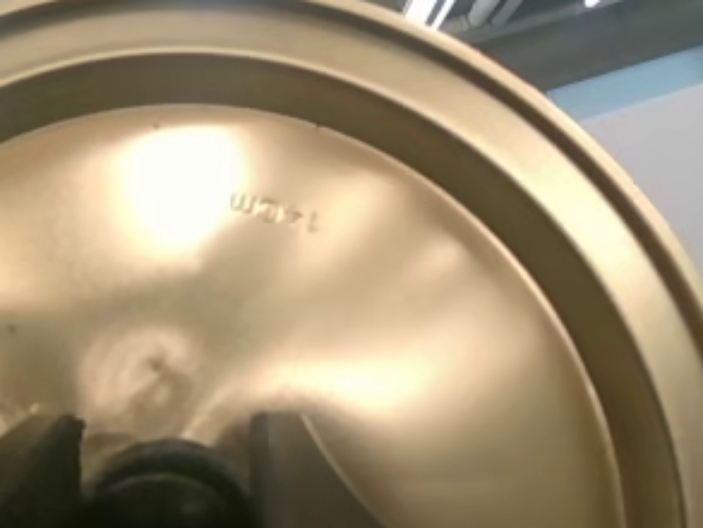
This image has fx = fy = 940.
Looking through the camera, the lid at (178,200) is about 14.5 cm away.
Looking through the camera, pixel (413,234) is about 14.9 cm away.
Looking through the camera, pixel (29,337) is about 13.9 cm away.
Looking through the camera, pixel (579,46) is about 543.3 cm away.
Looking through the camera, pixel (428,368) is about 14.5 cm away.
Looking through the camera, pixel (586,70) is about 542.6 cm away.
